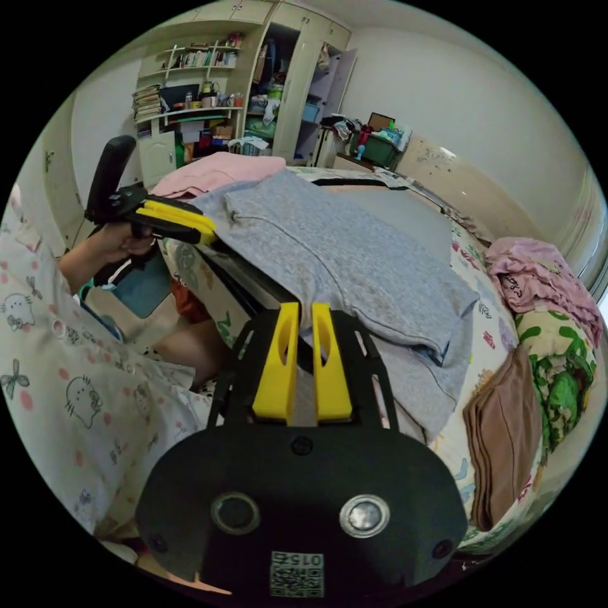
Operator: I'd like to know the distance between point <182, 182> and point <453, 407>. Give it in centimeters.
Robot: Just about 80.7 centimeters.
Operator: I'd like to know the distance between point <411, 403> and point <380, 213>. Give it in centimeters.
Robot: Just about 57.0 centimeters.
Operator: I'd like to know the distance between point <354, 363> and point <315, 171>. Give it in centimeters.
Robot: Just about 106.6 centimeters.
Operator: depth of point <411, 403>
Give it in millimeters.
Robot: Roughly 189 millimeters from the viewpoint.
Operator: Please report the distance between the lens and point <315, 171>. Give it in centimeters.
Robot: Close to 81.3 centimeters.
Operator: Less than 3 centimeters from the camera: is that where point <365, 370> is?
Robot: No.
